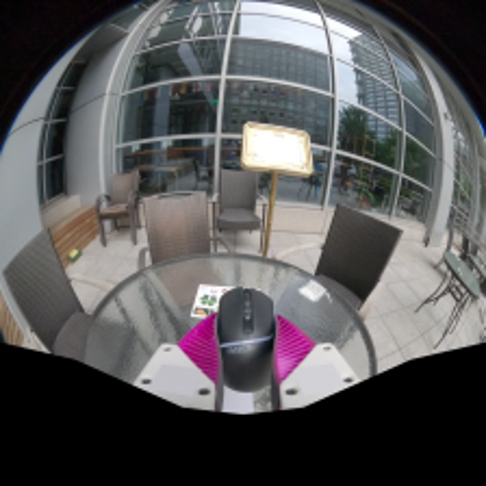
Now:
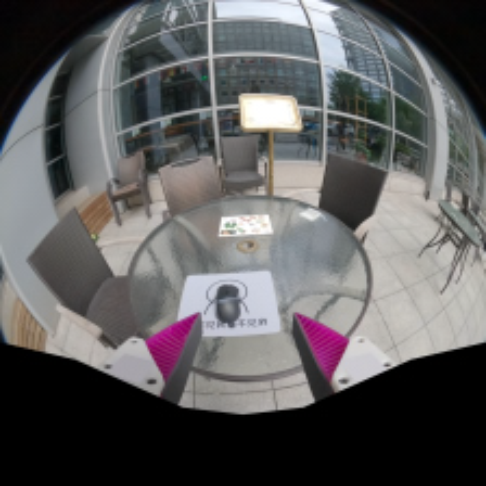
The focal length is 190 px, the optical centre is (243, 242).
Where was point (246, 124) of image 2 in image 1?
[247, 161]
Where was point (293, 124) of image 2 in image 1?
[303, 167]
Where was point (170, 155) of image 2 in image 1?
[167, 179]
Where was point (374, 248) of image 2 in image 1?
[370, 305]
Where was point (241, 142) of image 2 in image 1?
[241, 177]
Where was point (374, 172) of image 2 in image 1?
[386, 230]
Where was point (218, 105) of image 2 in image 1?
[222, 132]
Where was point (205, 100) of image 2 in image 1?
[212, 126]
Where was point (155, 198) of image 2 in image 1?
[144, 223]
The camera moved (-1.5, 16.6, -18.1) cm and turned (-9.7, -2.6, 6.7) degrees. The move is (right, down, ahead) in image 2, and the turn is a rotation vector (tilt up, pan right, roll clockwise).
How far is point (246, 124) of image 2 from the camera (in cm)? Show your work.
Match in image 1: (247, 161)
Lens distortion: too large to triangulate
Estimated depth ≈ 109.4 cm
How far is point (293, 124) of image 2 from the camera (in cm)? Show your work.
Match in image 1: (303, 167)
Lens distortion: too large to triangulate
Estimated depth ≈ 111.0 cm
